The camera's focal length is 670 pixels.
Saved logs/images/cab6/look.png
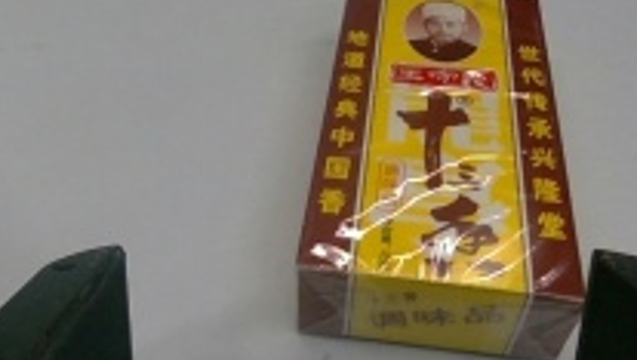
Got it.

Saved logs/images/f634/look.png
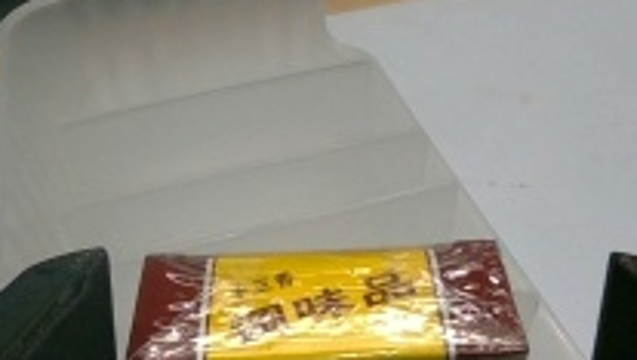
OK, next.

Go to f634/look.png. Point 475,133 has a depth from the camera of 33.8 cm.
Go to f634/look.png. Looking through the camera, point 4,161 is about 18.8 cm away.
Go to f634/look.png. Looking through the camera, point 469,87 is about 36.7 cm away.
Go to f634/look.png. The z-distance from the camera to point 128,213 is 22.2 cm.
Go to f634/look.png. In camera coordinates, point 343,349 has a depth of 9.6 cm.
